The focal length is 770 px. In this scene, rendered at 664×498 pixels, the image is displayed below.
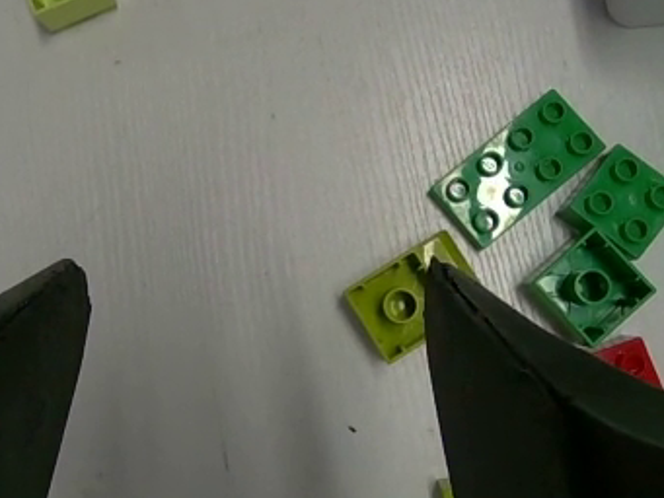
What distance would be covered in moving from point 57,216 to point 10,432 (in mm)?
220

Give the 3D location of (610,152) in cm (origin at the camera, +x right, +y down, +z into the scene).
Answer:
(10.5, -3.7, 29.3)

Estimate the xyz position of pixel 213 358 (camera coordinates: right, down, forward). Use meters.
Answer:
(-0.048, 0.044, 0.307)

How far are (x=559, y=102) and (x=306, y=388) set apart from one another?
0.150 metres

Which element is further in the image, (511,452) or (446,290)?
(446,290)

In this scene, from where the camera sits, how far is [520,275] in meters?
0.306

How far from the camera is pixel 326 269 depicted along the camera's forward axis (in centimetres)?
30.9

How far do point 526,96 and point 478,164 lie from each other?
39 millimetres

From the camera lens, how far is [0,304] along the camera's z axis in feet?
0.384

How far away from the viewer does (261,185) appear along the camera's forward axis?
31.3cm

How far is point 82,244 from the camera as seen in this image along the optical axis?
0.313m

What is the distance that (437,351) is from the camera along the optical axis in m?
0.143

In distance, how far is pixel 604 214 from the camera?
0.945 feet

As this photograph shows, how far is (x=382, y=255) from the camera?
0.309 meters

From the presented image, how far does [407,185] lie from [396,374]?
0.247ft

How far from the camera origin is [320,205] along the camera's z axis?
1.022 ft

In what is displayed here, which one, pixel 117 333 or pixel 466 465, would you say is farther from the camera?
pixel 117 333

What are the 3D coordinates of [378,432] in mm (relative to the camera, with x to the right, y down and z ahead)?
(18, 71, 303)

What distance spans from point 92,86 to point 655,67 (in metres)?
0.234

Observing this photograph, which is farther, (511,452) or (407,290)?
(407,290)

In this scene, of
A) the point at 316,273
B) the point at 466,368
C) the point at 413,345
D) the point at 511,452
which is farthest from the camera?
the point at 316,273

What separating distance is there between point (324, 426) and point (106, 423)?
87mm

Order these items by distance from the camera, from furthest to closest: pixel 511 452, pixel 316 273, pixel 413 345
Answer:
pixel 316 273
pixel 413 345
pixel 511 452
